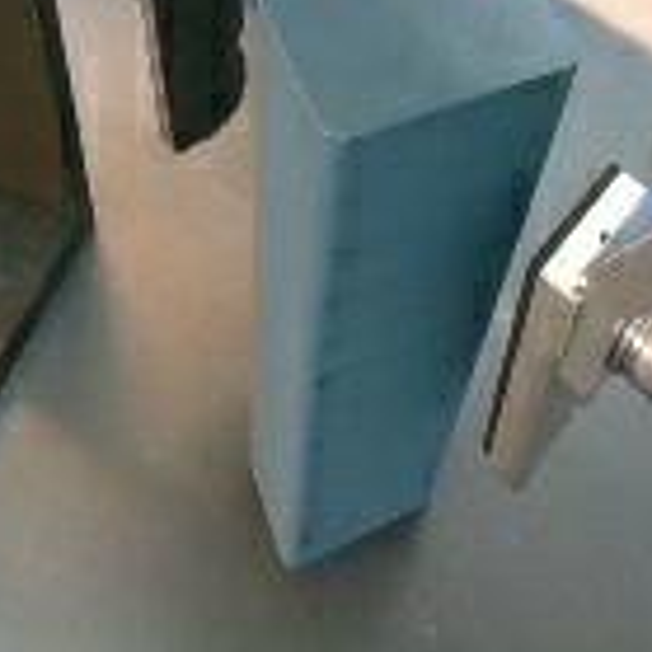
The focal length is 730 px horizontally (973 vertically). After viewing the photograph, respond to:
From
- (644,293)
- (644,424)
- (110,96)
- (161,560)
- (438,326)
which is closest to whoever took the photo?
(644,293)

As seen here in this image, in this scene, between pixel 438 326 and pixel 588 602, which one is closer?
pixel 438 326

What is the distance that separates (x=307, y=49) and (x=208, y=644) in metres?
0.105

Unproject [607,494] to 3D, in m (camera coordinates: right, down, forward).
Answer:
(0.072, 0.033, 0.187)

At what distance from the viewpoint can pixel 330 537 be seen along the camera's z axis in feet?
0.543

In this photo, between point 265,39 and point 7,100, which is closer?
point 265,39

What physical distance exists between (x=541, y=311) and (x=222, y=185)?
0.133 m

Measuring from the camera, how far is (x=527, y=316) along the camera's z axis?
11.7 cm

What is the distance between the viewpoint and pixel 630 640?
0.556 ft

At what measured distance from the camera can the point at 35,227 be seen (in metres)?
0.202

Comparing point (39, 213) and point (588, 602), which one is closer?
point (588, 602)

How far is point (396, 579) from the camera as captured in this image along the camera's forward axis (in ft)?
0.563

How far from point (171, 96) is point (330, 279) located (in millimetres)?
81

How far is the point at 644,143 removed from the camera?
252 mm

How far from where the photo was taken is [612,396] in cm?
20.2

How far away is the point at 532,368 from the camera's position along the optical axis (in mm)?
120

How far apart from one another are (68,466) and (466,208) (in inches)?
4.50

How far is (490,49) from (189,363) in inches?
4.55

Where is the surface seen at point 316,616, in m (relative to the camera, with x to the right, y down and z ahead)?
(-0.002, 0.050, 0.166)

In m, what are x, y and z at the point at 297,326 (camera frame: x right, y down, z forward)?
(-0.005, 0.000, 0.117)

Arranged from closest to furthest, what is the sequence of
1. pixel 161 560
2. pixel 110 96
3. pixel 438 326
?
pixel 438 326 → pixel 161 560 → pixel 110 96

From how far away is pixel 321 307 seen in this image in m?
0.111
